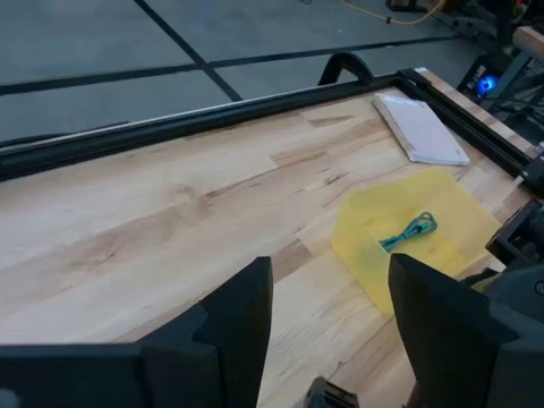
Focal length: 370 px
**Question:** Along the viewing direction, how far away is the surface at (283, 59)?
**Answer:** The surface at (283, 59) appears at a camera distance of 2604 millimetres.

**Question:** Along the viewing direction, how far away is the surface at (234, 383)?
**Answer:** The surface at (234, 383) appears at a camera distance of 65 millimetres.

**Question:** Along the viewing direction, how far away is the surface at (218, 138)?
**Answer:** The surface at (218, 138) appears at a camera distance of 496 millimetres.

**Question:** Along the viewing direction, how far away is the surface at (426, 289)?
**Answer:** The surface at (426, 289) appears at a camera distance of 79 millimetres.

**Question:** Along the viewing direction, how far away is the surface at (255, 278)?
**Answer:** The surface at (255, 278) appears at a camera distance of 88 millimetres.

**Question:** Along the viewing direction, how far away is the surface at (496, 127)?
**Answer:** The surface at (496, 127) appears at a camera distance of 774 millimetres.

